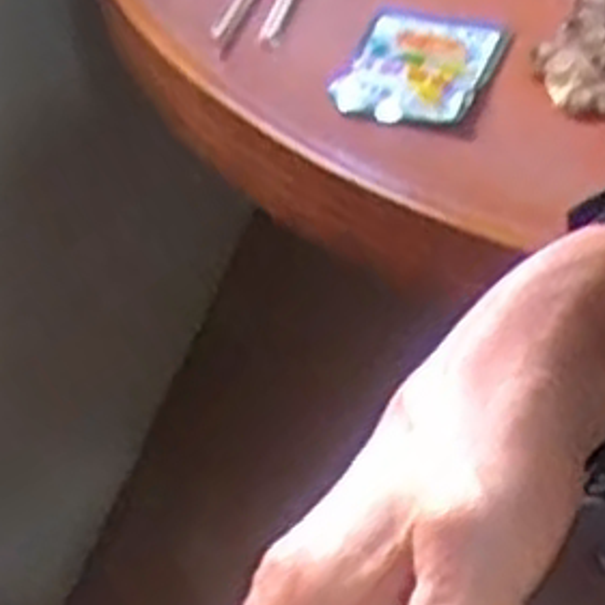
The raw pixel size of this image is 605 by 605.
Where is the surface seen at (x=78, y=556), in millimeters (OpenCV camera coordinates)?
(-274, 311, 1652)

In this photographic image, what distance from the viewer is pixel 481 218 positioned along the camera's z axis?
77.6cm

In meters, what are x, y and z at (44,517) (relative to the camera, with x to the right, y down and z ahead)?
(-0.305, 0.254, 1.594)

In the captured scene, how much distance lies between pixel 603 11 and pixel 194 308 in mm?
1055

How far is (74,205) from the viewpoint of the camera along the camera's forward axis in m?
1.564

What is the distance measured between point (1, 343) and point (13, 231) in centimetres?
12.4

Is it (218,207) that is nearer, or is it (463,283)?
(463,283)

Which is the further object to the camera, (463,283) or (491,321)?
(463,283)

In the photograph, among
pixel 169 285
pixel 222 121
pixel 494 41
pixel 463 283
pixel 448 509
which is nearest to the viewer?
pixel 448 509

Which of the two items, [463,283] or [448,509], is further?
[463,283]

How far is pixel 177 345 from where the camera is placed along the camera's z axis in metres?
1.816

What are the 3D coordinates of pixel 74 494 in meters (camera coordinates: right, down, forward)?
(-0.274, 0.231, 1.625)

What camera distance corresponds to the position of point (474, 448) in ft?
0.941

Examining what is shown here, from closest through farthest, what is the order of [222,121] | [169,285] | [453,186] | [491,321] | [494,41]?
[491,321] < [453,186] < [494,41] < [222,121] < [169,285]

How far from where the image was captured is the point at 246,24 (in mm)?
911

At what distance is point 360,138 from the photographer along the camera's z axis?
804 mm

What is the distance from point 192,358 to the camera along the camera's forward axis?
1.812m

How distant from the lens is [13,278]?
4.992 feet

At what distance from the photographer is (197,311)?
180.9cm

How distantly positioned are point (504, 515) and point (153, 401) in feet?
4.957

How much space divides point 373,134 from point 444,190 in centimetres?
5.9

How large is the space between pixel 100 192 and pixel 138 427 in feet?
1.025

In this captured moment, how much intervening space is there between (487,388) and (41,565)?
1.407 m
